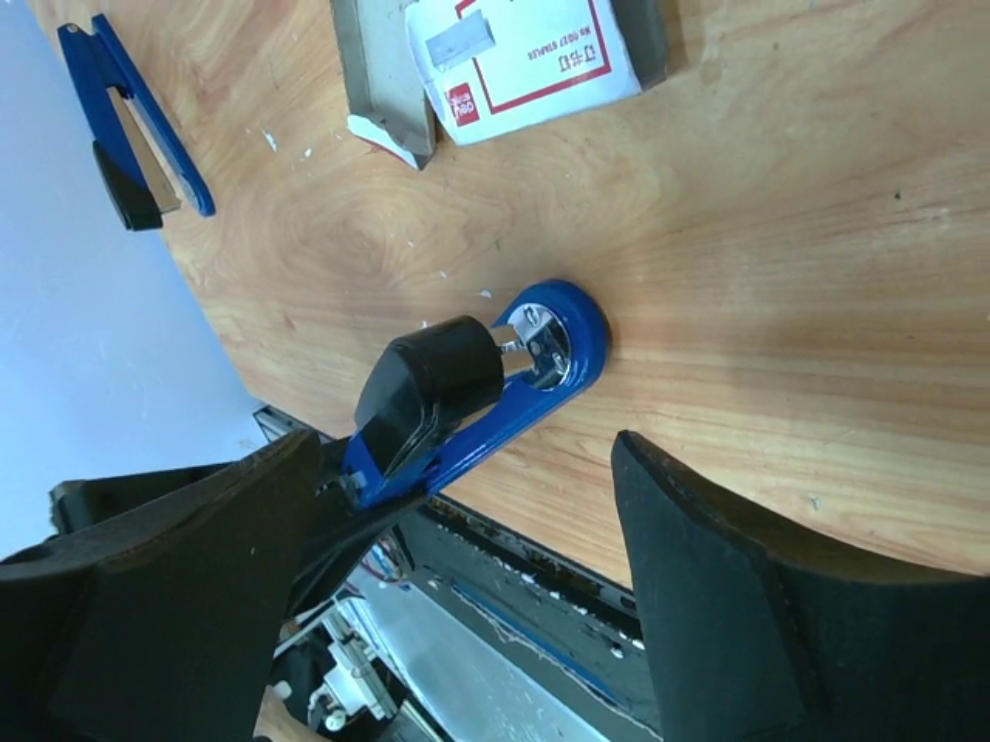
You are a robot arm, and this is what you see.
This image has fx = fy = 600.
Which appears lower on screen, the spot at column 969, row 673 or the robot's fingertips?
the spot at column 969, row 673
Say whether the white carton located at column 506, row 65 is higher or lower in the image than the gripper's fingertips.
higher
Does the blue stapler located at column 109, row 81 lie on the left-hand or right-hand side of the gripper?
left
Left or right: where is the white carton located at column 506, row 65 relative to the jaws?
right
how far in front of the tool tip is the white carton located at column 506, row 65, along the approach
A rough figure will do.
3 inches
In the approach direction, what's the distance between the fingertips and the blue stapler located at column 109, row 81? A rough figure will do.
14 inches
